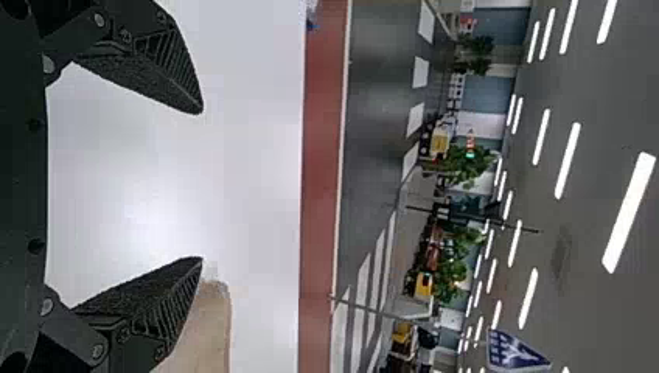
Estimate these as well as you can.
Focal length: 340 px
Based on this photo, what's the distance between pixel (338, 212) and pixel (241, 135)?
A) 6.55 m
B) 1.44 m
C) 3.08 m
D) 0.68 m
C)
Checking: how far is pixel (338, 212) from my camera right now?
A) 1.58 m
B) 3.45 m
B)
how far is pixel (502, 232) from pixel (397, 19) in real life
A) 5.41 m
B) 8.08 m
B)
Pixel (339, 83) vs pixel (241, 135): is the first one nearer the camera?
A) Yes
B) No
B)
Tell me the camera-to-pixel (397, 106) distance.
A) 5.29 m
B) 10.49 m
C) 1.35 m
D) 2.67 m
A)
